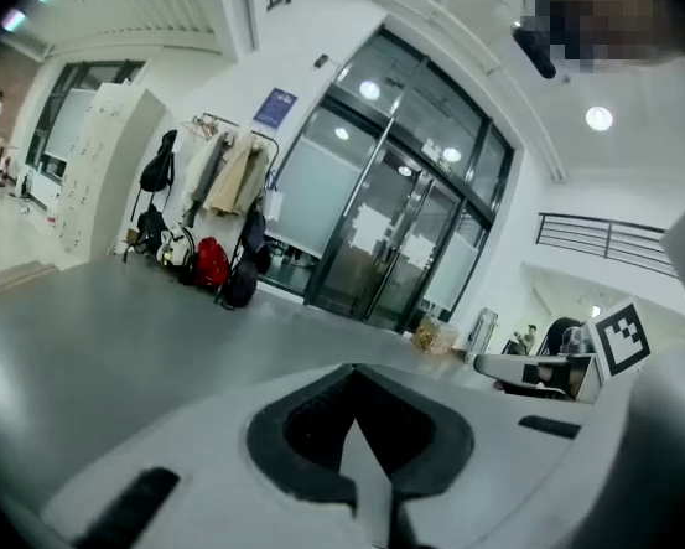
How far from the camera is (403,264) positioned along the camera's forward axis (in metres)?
2.737

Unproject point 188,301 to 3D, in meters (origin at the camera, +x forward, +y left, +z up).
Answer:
(1.317, 1.282, -0.228)

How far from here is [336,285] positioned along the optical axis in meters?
2.577

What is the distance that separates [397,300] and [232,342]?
235.5 centimetres

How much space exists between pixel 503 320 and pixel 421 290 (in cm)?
249.5

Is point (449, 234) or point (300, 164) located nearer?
point (300, 164)

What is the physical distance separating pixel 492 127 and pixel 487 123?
22.5cm

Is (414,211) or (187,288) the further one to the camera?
(414,211)

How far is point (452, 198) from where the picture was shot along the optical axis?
2.669 meters

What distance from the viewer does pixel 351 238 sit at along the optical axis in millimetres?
2459

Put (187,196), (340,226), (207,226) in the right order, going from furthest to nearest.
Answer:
(340,226)
(207,226)
(187,196)

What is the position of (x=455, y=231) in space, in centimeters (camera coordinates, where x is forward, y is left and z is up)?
(283.3, -191.6, 74.3)

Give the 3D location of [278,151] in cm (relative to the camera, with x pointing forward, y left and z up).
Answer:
(157.3, 63.2, 118.2)

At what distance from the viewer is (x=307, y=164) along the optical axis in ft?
6.961

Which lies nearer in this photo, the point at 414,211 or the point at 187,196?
the point at 187,196

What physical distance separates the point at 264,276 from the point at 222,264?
0.808 metres

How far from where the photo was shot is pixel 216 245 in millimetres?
1480

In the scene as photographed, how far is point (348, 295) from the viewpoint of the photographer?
2.655m

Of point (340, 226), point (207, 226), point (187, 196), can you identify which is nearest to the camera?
point (187, 196)

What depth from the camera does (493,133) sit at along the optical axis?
102.81 inches

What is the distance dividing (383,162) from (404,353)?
2.606 meters

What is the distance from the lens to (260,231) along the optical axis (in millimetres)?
1606

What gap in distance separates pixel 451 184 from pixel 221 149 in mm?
3070
